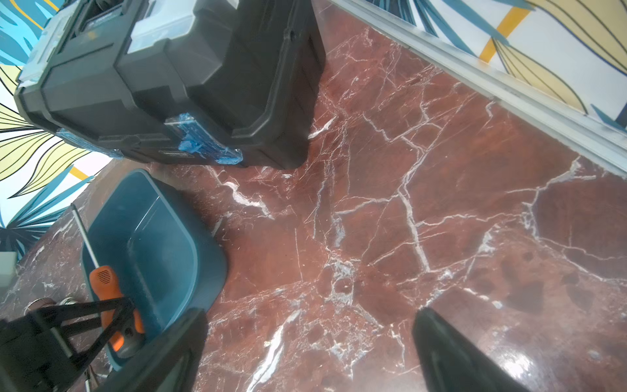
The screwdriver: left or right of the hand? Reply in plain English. The side of the gripper that the screwdriver is on is the left.
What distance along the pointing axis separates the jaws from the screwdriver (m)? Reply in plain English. Along the tool axis, the screwdriver sits beyond the tool tip by 0.084 metres.
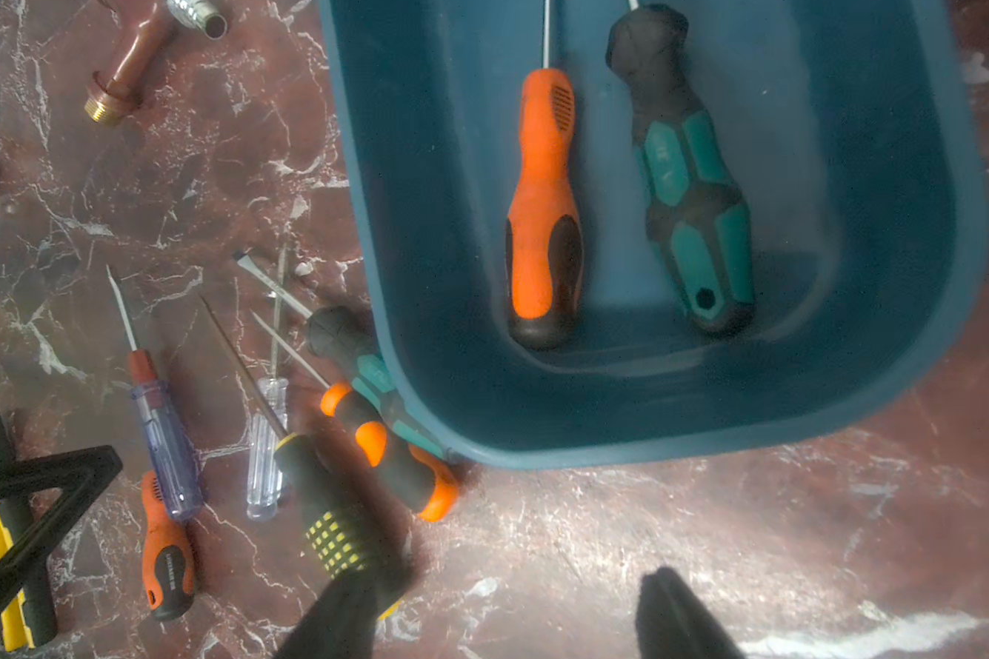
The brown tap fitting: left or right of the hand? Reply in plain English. The side of the gripper that the brown tap fitting is on is the left.
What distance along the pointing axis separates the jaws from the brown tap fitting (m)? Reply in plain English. Along the tool axis, the brown tap fitting sits beyond the tool tip by 0.276 metres.
